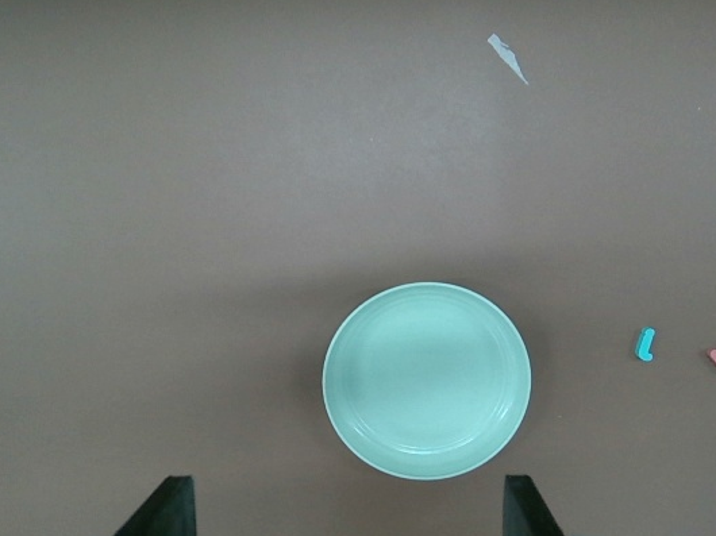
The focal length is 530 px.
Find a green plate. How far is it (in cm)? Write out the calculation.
Position in the image: (426, 371)
Edge pixels: (323, 381), (530, 381)
Size in pixels = 530 − 323 = 207 px
Real size ≈ 19.6 cm
Depth = focal length × real size / size in pixels = 530 × 19.6 / 207 = 50.2 cm
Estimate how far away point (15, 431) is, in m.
0.534
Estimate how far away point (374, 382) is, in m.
0.516
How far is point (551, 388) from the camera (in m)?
0.523
